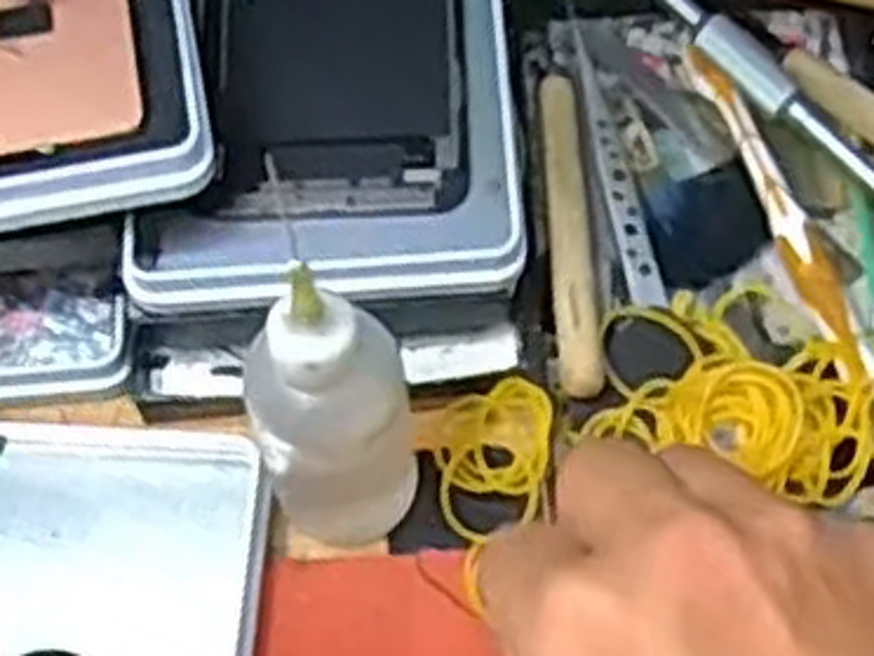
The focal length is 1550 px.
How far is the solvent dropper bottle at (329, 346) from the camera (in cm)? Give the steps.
Edge pixels: (277, 176), (352, 550)
Physical size parallel to the image plane ≈ 8.5 cm
Size in the image = √((352 − 277)² + (550 − 176)²) = 381 px
Depth = focal length × physical size ÷ size in the image = 1550 × 8.5 ÷ 381 = 34.6 cm
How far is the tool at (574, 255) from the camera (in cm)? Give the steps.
Edge pixels: (561, 74), (584, 400)
Physical size parallel to the image plane ≈ 8.8 cm
Size in the image = √((584 − 561)² + (400 − 74)²) = 327 px
Depth = focal length × physical size ÷ size in the image = 1550 × 8.8 ÷ 327 = 41.7 cm
